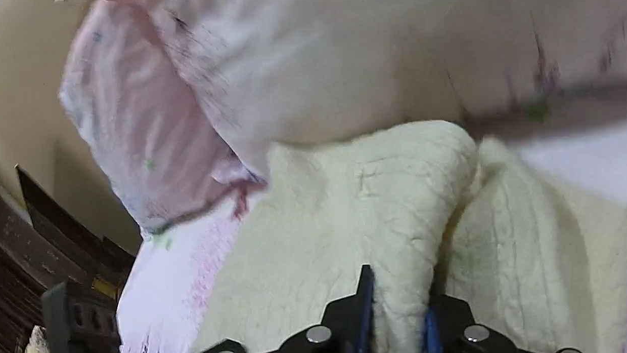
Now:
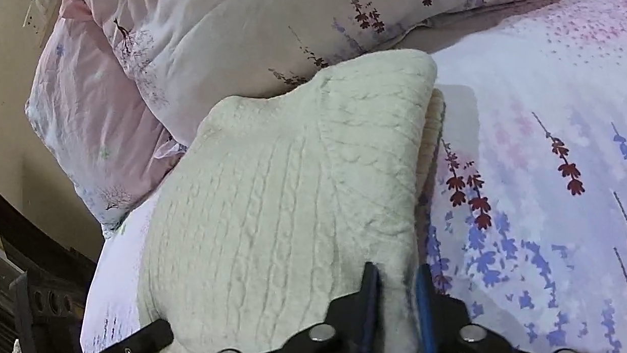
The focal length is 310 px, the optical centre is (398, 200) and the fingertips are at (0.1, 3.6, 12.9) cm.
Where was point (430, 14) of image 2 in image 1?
[600, 80]
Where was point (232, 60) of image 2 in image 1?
[351, 95]
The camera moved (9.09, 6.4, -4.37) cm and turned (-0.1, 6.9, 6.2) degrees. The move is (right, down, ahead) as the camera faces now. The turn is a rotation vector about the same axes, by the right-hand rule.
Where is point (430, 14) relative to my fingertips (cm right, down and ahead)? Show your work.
In image 1: (600, 80)
Lens distortion: too large to triangulate
Depth by eye: about 24.5 cm
Right of the camera: about 2.9 cm
Down from the camera: about -16.9 cm
Offset = (right, down, depth) - fingertips = (2.9, -16.9, 24.5) - (0.1, 3.6, 12.9) = (2.8, -20.5, 11.6) cm
If I closed now, would that point be between the fingertips? no
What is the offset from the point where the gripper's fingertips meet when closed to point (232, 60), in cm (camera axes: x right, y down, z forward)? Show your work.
In image 1: (351, 95)
Lens distortion: too large to triangulate
Depth by eye: about 23.8 cm
Right of the camera: about -15.5 cm
Down from the camera: about -13.0 cm
Offset = (right, down, depth) - fingertips = (-15.5, -13.0, 23.8) - (0.1, 3.6, 12.9) = (-15.6, -16.6, 10.9) cm
If I closed now, would that point be between the fingertips? no
